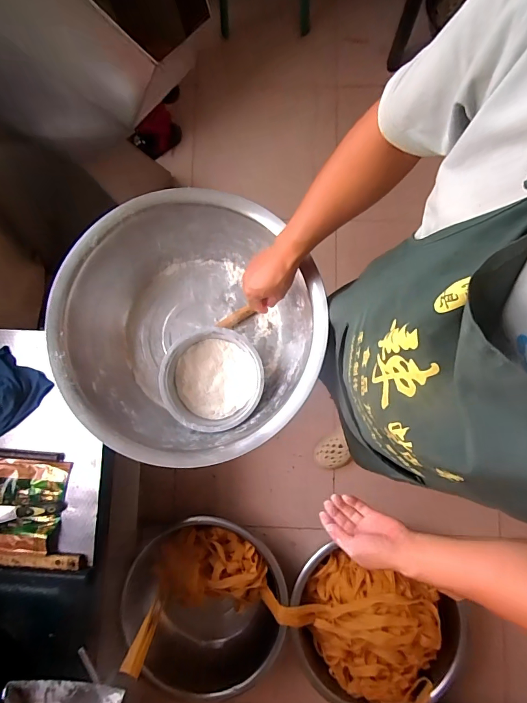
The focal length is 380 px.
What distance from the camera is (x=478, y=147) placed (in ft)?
0.837

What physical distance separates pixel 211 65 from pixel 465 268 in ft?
5.146

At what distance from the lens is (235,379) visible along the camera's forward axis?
0.743 m

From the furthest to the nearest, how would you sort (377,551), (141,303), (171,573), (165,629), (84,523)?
(165,629) > (171,573) > (84,523) > (141,303) > (377,551)

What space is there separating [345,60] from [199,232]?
1.270 m

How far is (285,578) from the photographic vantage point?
4.089ft

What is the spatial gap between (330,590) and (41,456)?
3.109 ft

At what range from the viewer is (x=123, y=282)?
2.320 ft

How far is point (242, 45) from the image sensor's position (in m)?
1.532

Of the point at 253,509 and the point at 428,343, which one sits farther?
the point at 253,509

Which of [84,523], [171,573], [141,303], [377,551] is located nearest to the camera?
[377,551]

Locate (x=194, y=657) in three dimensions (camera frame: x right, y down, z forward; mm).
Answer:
(-222, 982, 1217)

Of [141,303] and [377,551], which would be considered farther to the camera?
[141,303]

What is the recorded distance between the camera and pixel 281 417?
1.979ft

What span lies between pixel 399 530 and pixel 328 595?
837 millimetres

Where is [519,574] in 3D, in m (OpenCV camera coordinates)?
(0.267, 0.231, 0.394)

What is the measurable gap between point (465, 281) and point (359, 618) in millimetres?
1216

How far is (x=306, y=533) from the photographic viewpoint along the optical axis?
1328 millimetres

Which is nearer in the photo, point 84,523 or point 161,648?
point 84,523

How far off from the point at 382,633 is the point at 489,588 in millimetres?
883

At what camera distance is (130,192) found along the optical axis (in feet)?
4.543

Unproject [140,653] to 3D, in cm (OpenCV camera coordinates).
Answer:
(-26.7, 65.5, 82.0)

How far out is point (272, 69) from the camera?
4.807 ft
